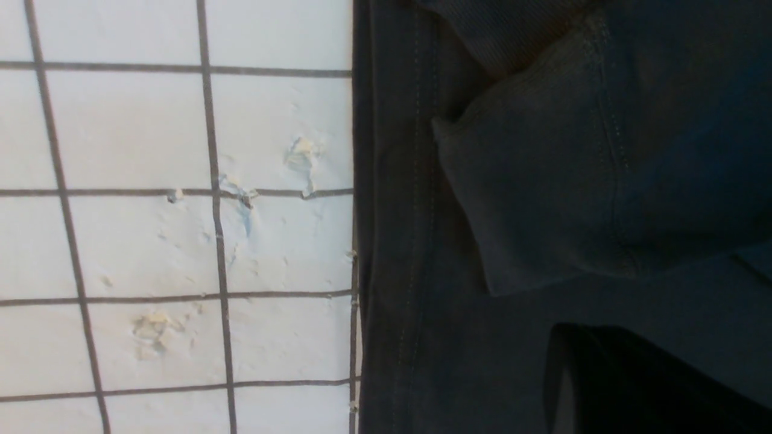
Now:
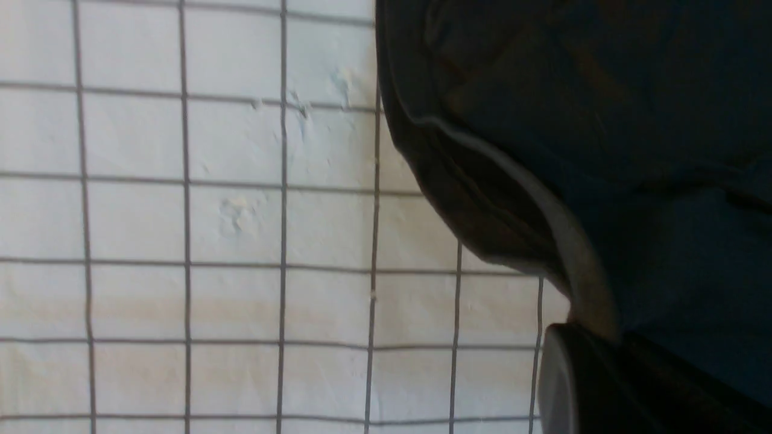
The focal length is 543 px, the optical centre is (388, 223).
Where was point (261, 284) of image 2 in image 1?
[201, 406]
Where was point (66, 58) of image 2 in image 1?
out of view
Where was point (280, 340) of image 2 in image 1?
out of view
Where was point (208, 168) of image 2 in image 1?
[111, 280]
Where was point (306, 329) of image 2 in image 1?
out of view
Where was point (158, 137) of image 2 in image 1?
[29, 245]
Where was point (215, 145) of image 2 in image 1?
[117, 250]
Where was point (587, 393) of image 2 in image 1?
on the gripper
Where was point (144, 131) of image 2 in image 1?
[6, 238]
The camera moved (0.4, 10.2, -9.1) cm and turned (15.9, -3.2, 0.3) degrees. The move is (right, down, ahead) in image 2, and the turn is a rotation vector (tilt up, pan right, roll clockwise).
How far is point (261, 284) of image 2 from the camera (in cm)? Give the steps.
In image 1: (201, 406)
Lens distortion: small
Corrected for the turn = (201, 406) rotated by (-15.9, 3.2, -0.3) degrees = (211, 592)
Shift in y = 592 − 284 = 308 px
Pixels from centre = 592 − 223 = 369 px
Depth = (focal length × move down − pixels from centre × move ahead) / shift = (543 × 10.2 − 369 × (-9.1)) / 308 = (5538.6 − (-3357.9)) / 308 = 8896.5 / 308 = 28.9 cm
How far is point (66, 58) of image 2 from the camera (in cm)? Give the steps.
In image 1: out of view, so can't triangulate
Depth by eye ≈ 26.2 cm
